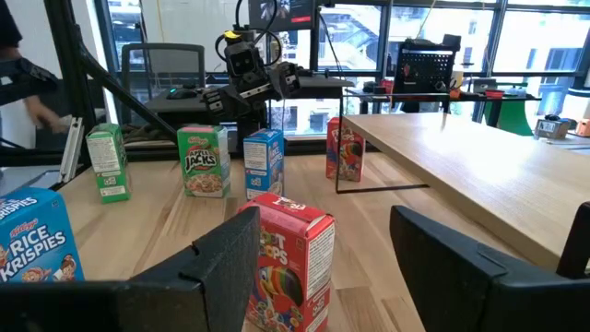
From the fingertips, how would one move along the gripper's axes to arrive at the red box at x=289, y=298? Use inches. Left: 1 inch, down: 5 inches, forward: 4 inches.
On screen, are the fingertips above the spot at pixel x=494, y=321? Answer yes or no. Yes.
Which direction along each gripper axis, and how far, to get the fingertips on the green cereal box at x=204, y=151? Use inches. Go 7 inches left, 4 inches down and 15 inches forward.
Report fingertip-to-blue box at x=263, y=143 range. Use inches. 14 inches.
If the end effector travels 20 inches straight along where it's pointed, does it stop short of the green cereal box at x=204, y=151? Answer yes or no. No.
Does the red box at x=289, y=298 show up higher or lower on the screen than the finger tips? The red box at x=289, y=298 is lower in the picture.
